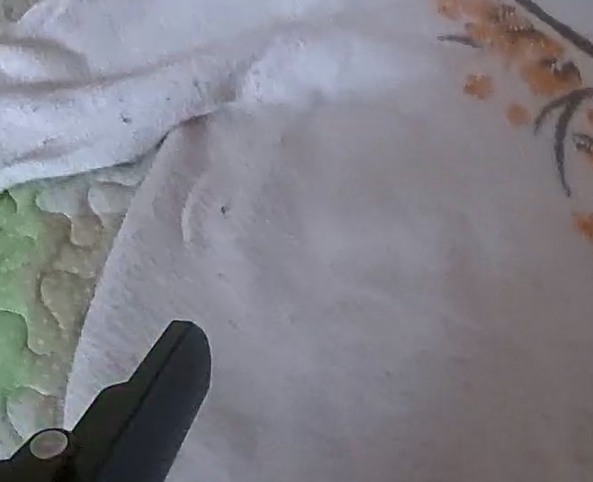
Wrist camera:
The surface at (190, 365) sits 0.107 m from the camera.
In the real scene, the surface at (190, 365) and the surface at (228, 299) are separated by 0.094 m, point to point.
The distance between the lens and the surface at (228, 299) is 0.200 m.
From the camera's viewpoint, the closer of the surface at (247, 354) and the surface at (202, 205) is the surface at (247, 354).
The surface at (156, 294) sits 0.200 m from the camera.
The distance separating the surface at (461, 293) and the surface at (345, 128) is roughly 0.097 m.
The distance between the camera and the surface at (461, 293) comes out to 0.203 m.
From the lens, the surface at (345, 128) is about 0.254 m away.
